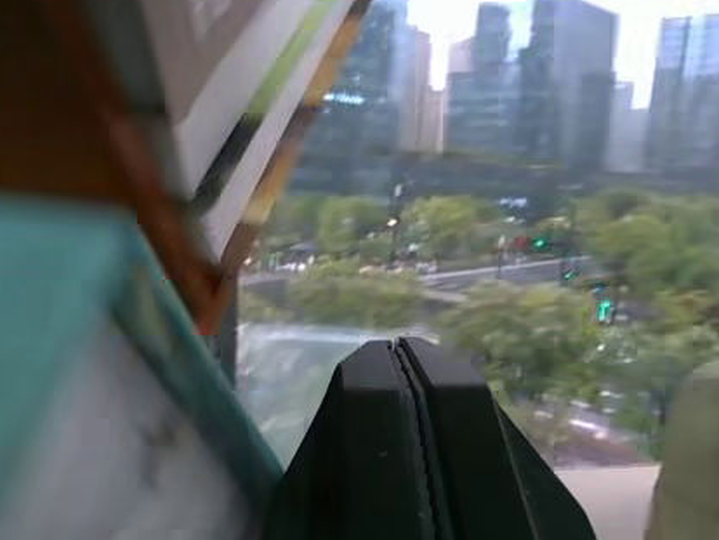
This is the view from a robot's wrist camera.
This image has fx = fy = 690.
distance camera to the spot at pixel (122, 158) = 171 mm
the spot at pixel (275, 497) range from camera = 68 mm
the spot at pixel (678, 539) depth value = 358 mm
